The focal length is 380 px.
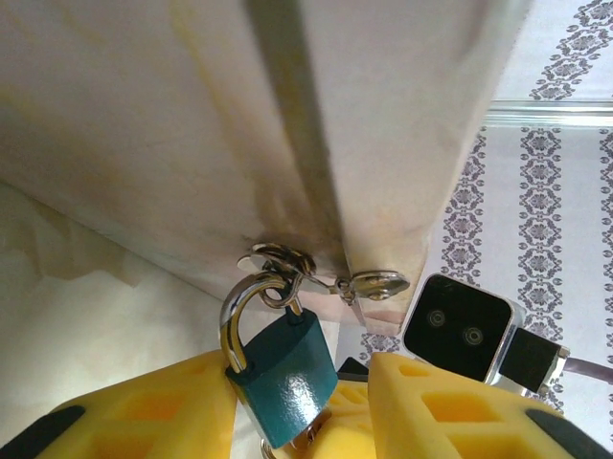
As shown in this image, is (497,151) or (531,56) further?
(497,151)

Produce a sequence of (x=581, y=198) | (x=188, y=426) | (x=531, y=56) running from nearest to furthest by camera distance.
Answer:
(x=188, y=426) → (x=531, y=56) → (x=581, y=198)

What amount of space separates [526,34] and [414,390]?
70.3cm

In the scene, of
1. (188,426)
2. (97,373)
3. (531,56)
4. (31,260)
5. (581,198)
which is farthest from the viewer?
(581,198)

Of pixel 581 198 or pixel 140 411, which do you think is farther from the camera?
pixel 581 198

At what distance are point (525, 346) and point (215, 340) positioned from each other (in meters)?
0.139

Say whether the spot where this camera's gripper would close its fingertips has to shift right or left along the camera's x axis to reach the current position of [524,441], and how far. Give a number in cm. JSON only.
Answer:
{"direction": "right", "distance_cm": 3.3}

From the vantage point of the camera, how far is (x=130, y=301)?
119 mm

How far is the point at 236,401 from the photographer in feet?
0.299

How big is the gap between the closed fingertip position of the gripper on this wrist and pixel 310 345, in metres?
0.006

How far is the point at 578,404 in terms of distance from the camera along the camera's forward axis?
0.610 metres

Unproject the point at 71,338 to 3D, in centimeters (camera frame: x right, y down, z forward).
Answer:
(-6.0, 2.8, 9.7)

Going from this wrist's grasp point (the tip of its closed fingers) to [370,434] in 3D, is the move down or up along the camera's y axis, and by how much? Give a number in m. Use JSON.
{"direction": "down", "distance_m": 0.023}

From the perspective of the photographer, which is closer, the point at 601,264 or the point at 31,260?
the point at 31,260

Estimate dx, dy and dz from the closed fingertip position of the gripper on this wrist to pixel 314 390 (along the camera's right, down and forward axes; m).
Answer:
(0.003, 0.006, 0.002)

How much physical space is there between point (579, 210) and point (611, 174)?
0.091m

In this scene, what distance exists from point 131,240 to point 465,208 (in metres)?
0.728

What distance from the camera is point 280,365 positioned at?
88 millimetres

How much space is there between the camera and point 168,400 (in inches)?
2.83

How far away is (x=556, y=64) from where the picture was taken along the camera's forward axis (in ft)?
2.074

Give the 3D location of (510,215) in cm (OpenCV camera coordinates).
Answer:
(39.8, -3.2, 71.0)

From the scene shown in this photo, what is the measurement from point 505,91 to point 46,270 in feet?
2.686

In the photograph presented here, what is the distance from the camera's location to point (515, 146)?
740mm

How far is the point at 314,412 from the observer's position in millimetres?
95

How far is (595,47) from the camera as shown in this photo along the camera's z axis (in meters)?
0.587

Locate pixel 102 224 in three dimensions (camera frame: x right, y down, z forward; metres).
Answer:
(-0.051, -0.002, 0.097)

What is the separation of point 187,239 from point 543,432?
0.288 ft
